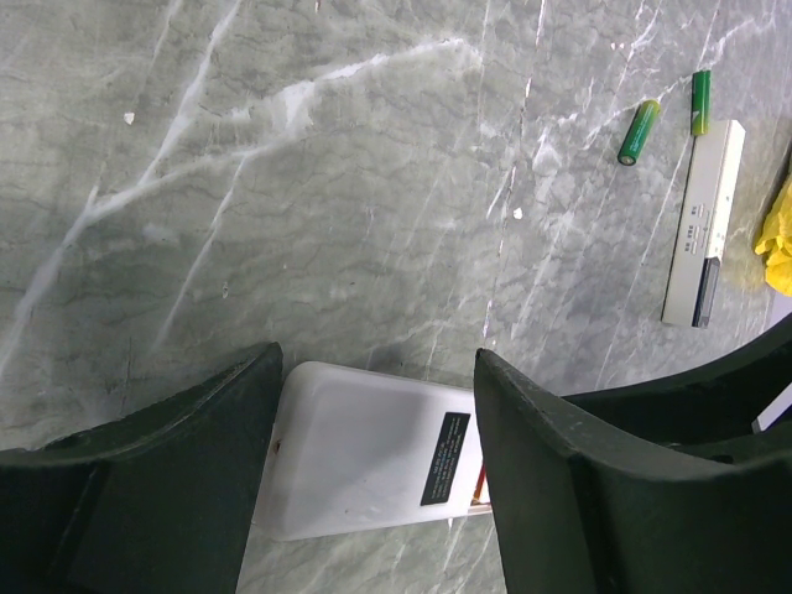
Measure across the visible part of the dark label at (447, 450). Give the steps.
Actual span ≈ 3.7 cm
Edge pixels: (433, 503), (458, 413)
Apparent span = √((458 − 433)² + (503 − 413)²) = 93 px
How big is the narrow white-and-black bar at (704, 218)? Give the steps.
Actual span ≈ 14.9 cm
Edge pixels: (685, 326), (722, 122)
Apparent span = √((722 − 685)² + (326 − 122)²) = 207 px
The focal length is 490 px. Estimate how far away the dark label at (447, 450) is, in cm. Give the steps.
Distance = focal length × actual span / apparent span = 490 × 3.7 / 93 = 19.5 cm
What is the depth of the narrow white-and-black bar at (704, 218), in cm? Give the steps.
Distance = focal length × actual span / apparent span = 490 × 14.9 / 207 = 35.3 cm
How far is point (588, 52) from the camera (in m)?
0.247
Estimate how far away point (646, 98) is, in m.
0.298
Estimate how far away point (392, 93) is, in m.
0.169
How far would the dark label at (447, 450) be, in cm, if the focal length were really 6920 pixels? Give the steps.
Distance = focal length × actual span / apparent span = 6920 × 3.7 / 93 = 275.3 cm
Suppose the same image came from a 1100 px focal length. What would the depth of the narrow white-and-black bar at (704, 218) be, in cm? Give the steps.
Distance = focal length × actual span / apparent span = 1100 × 14.9 / 207 = 79.2 cm
